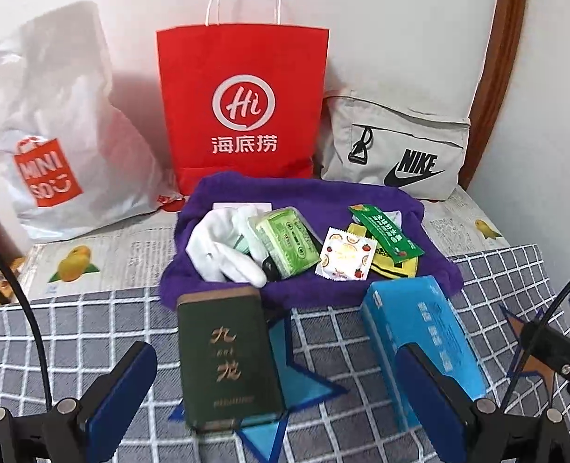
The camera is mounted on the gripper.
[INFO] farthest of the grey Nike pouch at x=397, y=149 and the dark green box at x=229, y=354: The grey Nike pouch.
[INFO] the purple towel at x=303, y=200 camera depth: 461 mm.
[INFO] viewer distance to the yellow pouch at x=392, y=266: 356 mm.
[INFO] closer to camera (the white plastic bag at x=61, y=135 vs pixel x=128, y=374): Pixel x=128, y=374.
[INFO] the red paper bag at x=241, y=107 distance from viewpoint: 377 mm.
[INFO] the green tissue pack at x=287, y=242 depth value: 332 mm.
